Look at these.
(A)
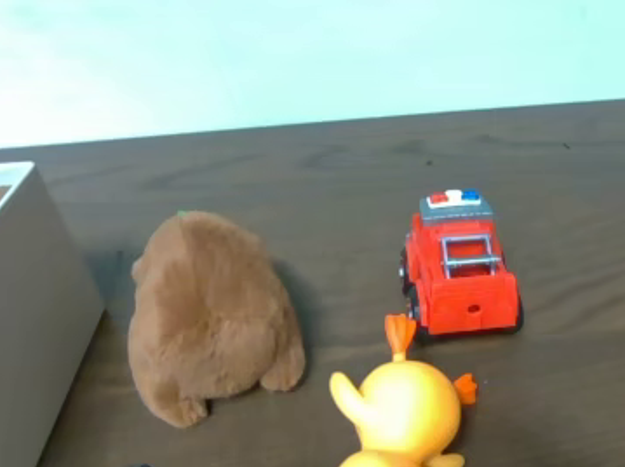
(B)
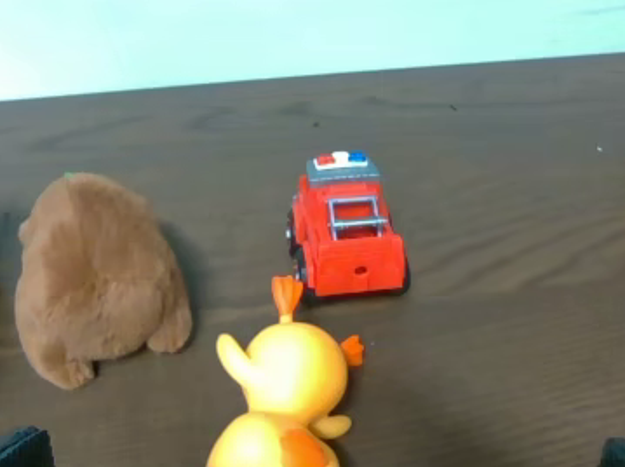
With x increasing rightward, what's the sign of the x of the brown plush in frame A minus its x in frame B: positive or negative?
positive
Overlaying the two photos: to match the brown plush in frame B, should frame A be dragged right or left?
left
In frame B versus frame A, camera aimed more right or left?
right
